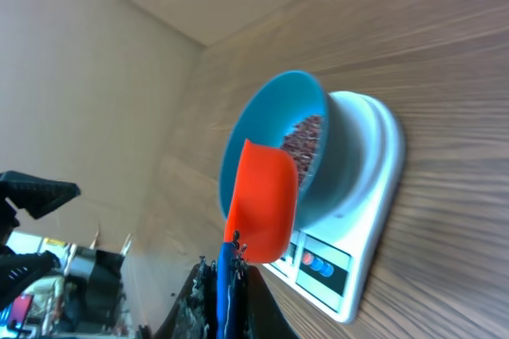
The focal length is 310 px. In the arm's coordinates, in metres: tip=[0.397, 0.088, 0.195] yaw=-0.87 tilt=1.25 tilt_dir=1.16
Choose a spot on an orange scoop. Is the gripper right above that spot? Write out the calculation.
Orange scoop: pixel (264, 196)
Where the gripper would land: (495, 330)
Error right in the image ~ -0.015 m
Error up in the image ~ 0.044 m
Image right, in the arm's axes = (cos(yaw), sin(yaw)) = (cos(-0.87), sin(-0.87)) = (0.645, -0.764)
Image up, in the arm's axes = (-sin(yaw), cos(yaw)) = (0.764, 0.645)
Move = error right * image right + error up * image up = -0.015 * (0.645, -0.764) + 0.044 * (0.764, 0.645) = (0.024, 0.040) m
Goal = tip + move = (0.397, 0.088) + (0.024, 0.040) = (0.421, 0.128) m
Length of the move = sqrt(0.024**2 + 0.040**2) = 0.047 m
Lined up (within 0.02 m)? 0.047 >= 0.02, so no
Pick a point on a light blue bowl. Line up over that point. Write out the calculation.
Light blue bowl: pixel (291, 98)
Where the gripper would land: (495, 330)
Error right in the image ~ -0.081 m
Error up in the image ~ 0.233 m
Image right, in the arm's axes = (cos(yaw), sin(yaw)) = (cos(-0.87), sin(-0.87)) = (0.645, -0.764)
Image up, in the arm's axes = (-sin(yaw), cos(yaw)) = (0.764, 0.645)
Move = error right * image right + error up * image up = -0.081 * (0.645, -0.764) + 0.233 * (0.764, 0.645) = (0.126, 0.212) m
Goal = tip + move = (0.397, 0.088) + (0.126, 0.212) = (0.523, 0.300) m
Length of the move = sqrt(0.126**2 + 0.212**2) = 0.247 m
Lined up before the move (within 0.02 m)? 0.247 >= 0.02, so no
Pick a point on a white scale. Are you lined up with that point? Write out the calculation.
White scale: pixel (324, 264)
Where the gripper would land: (495, 330)
Error right in the image ~ -0.115 m
Error up in the image ~ 0.065 m
Image right, in the arm's axes = (cos(yaw), sin(yaw)) = (cos(-0.87), sin(-0.87)) = (0.645, -0.764)
Image up, in the arm's axes = (-sin(yaw), cos(yaw)) = (0.764, 0.645)
Move = error right * image right + error up * image up = -0.115 * (0.645, -0.764) + 0.065 * (0.764, 0.645) = (-0.025, 0.130) m
Goal = tip + move = (0.397, 0.088) + (-0.025, 0.130) = (0.372, 0.218) m
Length of the move = sqrt((-0.025)**2 + 0.130**2) = 0.132 m
Lined up (within 0.02 m)? 0.132 >= 0.02, so no
